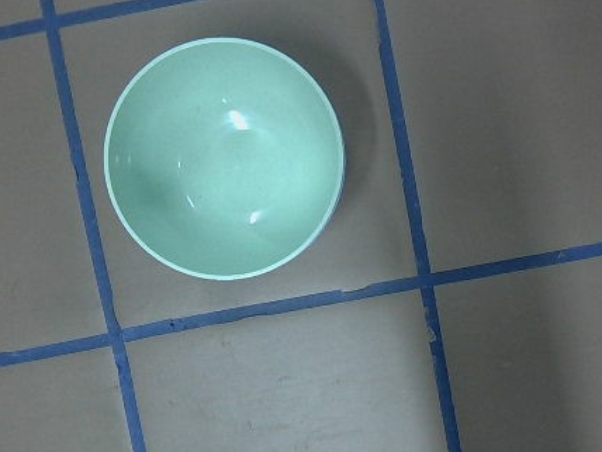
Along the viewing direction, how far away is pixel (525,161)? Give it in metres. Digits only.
0.469
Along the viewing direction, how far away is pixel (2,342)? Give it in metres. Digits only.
0.524
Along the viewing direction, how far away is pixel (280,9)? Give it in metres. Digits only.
0.487
